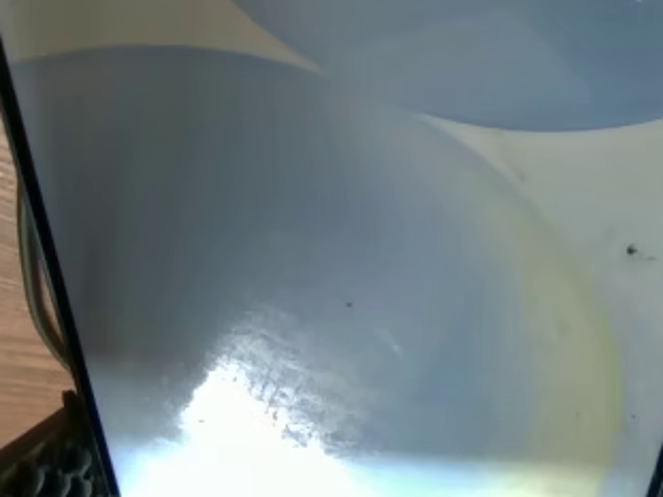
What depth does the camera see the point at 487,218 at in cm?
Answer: 7.1 cm
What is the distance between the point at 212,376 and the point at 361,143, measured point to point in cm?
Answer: 3.5 cm
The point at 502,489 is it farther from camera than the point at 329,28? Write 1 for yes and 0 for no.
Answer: 1
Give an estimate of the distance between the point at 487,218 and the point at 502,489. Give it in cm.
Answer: 4.0 cm
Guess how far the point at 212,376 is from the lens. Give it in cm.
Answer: 8.6 cm
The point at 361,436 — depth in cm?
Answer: 8.8 cm
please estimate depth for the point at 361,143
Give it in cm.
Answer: 6.9 cm
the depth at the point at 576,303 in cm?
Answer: 7.5 cm
